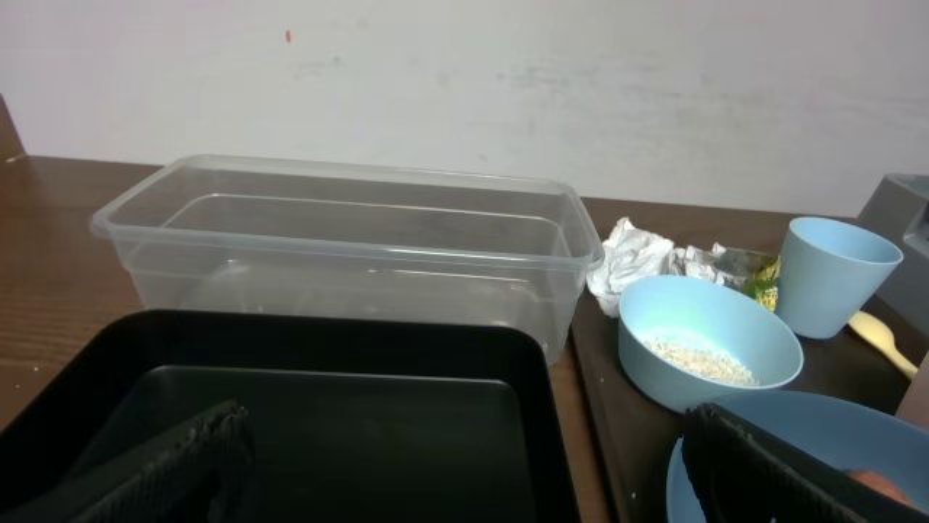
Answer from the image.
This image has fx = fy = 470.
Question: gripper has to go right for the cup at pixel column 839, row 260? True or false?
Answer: true

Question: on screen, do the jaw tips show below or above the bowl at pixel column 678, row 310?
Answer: below

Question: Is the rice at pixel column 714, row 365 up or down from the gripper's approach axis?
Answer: down

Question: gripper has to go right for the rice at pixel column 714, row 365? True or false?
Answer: true

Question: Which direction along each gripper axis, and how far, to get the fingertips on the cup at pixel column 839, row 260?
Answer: right: 27.6 centimeters / down: 7.9 centimeters / forward: 24.1 centimeters

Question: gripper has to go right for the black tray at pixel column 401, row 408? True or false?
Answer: false

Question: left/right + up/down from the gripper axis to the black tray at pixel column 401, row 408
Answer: left: 4.2 centimeters / down: 14.2 centimeters

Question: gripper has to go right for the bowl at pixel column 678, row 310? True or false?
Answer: true

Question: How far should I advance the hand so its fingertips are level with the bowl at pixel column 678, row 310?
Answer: 24.7 centimeters

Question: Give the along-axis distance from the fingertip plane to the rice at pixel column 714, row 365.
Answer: 20.2 centimeters

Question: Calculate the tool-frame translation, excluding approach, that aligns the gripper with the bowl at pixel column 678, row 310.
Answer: right: 16.7 centimeters / down: 12.5 centimeters

